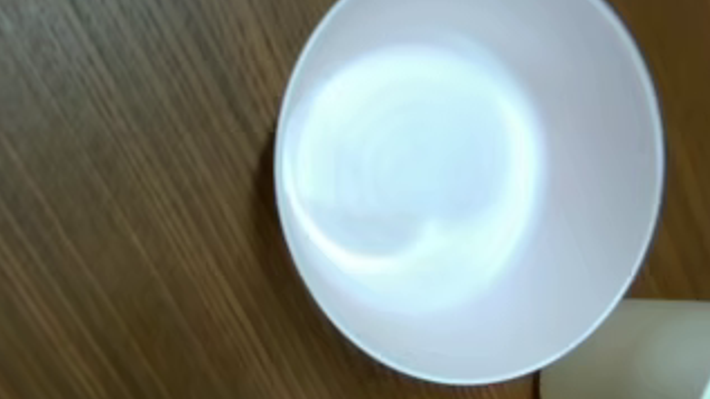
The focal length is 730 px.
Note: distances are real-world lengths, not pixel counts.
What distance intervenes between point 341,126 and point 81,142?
0.079 meters

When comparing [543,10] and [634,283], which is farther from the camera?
[634,283]

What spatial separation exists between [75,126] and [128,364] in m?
0.072

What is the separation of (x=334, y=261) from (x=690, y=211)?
14.8 cm

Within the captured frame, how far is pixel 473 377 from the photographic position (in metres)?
0.220

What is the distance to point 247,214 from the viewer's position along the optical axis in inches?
8.93

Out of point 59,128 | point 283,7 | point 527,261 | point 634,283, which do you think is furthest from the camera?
point 634,283

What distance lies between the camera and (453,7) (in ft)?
0.758

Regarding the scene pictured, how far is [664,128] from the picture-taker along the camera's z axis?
0.924 feet

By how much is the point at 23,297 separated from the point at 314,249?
0.087 m

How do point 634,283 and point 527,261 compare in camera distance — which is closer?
point 527,261

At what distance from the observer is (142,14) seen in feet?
0.708

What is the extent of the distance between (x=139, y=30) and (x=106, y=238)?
6.2 cm

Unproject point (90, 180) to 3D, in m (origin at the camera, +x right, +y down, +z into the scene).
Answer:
(-0.077, -0.005, 0.211)

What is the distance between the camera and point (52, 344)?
208 millimetres

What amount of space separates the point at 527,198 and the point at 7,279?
16.8cm

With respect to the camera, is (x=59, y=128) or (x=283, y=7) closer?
(x=59, y=128)

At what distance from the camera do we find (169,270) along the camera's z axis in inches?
8.62

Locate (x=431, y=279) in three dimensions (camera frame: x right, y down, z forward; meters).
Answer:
(0.026, 0.027, 0.248)

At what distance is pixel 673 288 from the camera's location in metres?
0.284

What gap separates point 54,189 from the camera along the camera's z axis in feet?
0.682

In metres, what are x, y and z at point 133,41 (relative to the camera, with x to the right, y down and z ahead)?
(-0.065, -0.046, 0.215)

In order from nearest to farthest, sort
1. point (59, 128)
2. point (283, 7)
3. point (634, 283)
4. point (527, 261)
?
point (59, 128) < point (283, 7) < point (527, 261) < point (634, 283)
